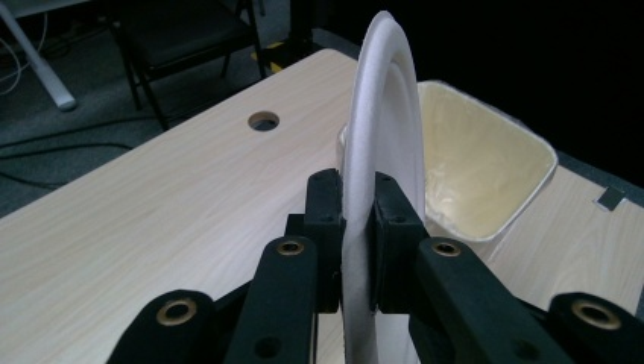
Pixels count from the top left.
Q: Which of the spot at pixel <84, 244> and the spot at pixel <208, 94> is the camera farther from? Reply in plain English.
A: Ranking the spot at pixel <84, 244> and the spot at pixel <208, 94> by depth, the farther comes out as the spot at pixel <208, 94>.
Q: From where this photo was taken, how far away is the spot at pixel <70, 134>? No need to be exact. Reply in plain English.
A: The camera sees the spot at pixel <70, 134> at a depth of 1391 millimeters.
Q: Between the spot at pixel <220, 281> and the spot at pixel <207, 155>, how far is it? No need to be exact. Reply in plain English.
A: The spot at pixel <207, 155> and the spot at pixel <220, 281> are 195 millimeters apart.
